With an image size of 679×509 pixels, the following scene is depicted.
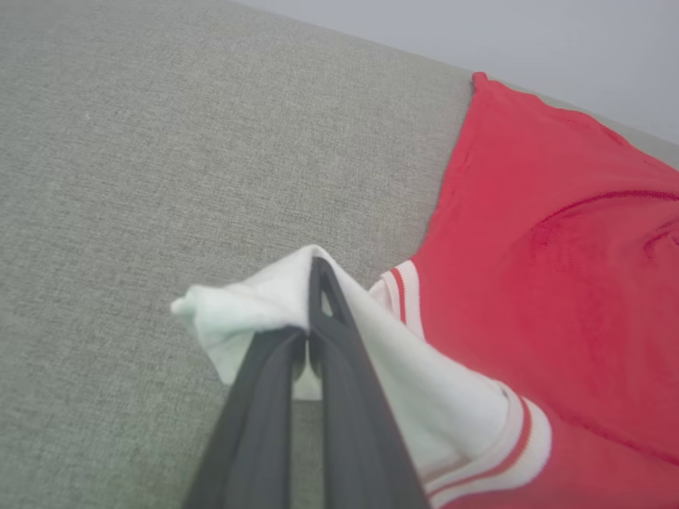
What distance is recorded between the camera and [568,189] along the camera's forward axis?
0.843 ft

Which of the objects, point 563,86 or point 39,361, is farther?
point 563,86

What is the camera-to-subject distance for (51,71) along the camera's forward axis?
21.2cm

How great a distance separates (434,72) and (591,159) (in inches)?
6.39

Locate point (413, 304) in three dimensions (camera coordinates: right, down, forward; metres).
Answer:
(0.034, 0.023, 0.171)

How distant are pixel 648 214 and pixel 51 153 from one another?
38.5 centimetres

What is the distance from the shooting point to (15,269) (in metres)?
0.142

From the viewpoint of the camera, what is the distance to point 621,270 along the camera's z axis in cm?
23.0

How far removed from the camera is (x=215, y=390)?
13.9 centimetres

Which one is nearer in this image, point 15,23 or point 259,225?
point 259,225

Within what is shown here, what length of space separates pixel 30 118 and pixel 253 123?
0.124 m

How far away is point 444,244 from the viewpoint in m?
0.203

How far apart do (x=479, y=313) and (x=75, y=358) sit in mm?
178

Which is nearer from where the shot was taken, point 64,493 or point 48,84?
point 64,493

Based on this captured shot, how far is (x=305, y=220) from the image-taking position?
0.190 meters

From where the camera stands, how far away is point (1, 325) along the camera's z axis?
0.130 meters

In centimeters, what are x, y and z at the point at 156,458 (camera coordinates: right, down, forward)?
(-6.4, 7.2, 12.4)
